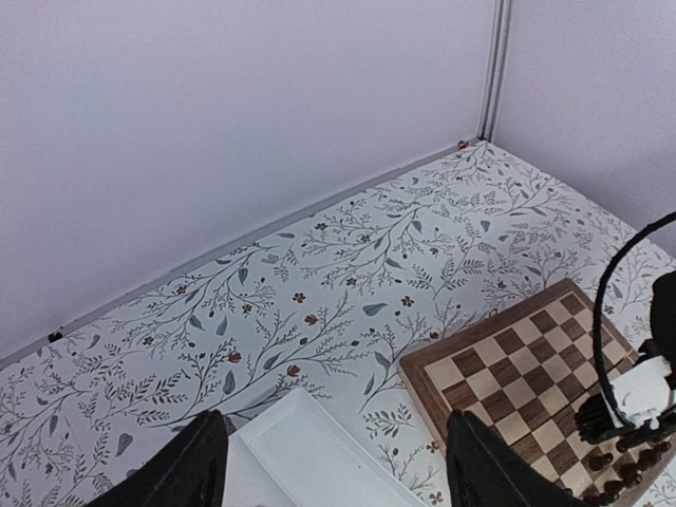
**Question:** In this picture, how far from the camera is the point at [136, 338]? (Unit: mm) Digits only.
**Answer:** 424

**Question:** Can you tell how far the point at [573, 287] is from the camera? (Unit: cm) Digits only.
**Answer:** 42.6

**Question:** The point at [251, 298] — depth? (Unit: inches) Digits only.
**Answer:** 18.6

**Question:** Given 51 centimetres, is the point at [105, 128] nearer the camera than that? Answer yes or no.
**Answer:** Yes.

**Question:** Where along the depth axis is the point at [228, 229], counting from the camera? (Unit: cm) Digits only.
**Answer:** 56.1

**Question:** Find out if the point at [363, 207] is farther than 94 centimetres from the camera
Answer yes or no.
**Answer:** No.

